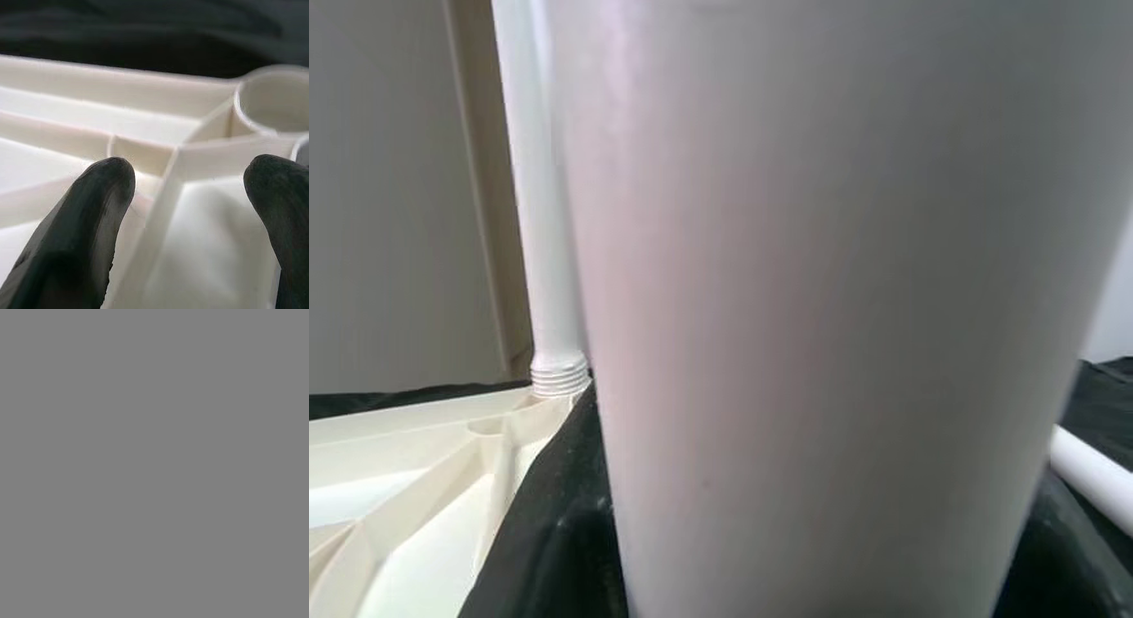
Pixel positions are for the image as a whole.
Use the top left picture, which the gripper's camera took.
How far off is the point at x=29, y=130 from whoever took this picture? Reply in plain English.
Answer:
8in, roughly.
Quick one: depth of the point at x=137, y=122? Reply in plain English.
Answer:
About 8in.
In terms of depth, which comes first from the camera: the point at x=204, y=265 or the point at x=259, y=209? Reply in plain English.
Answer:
The closer one is the point at x=259, y=209.
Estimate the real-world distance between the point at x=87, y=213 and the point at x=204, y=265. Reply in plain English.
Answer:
Looks like 3in.
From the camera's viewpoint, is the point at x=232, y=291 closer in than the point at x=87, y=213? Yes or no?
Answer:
No.
